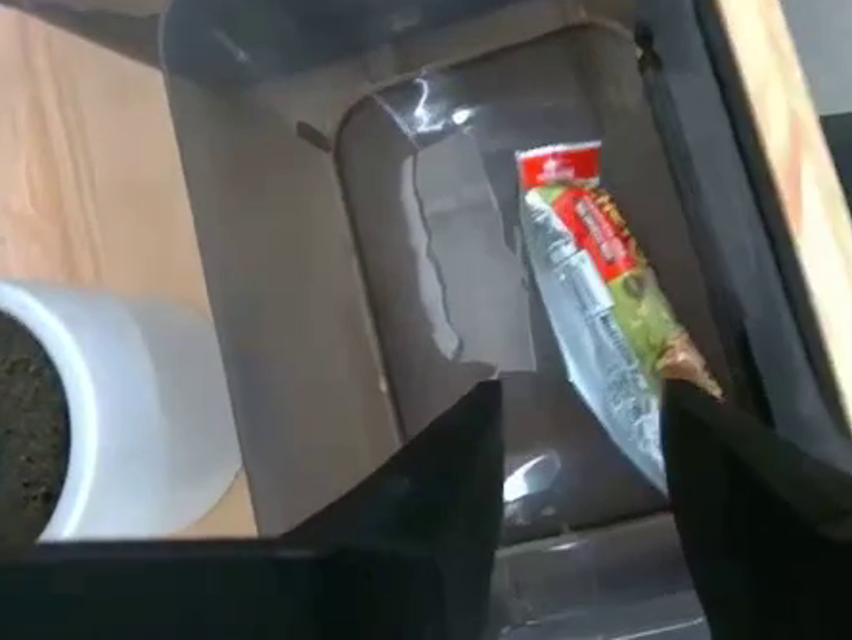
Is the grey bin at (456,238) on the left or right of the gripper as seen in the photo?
Left, no doubt.
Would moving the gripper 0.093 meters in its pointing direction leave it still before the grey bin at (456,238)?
yes
